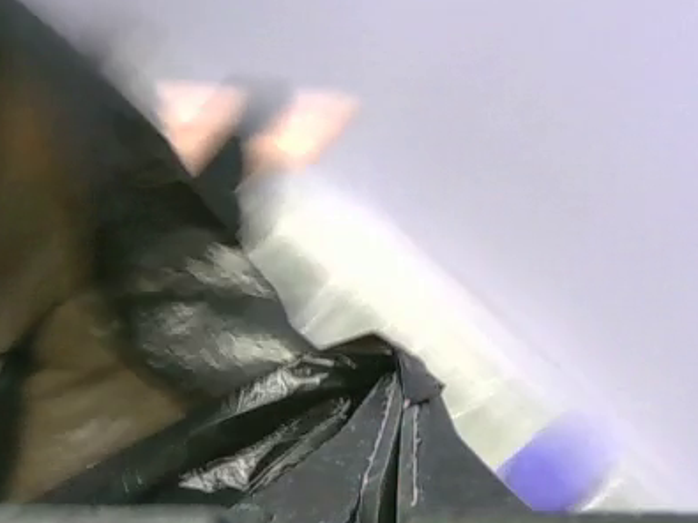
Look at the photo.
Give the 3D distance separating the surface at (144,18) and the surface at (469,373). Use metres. Estimated: 0.601 m.
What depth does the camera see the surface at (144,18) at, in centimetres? Roughly 92.1 cm.
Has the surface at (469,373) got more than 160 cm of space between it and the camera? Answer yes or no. No
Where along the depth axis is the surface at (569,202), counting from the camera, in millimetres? The surface at (569,202) sits about 576 mm away.
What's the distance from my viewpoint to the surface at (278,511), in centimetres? It's about 7.6 cm away.
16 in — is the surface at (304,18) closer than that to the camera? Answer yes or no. No
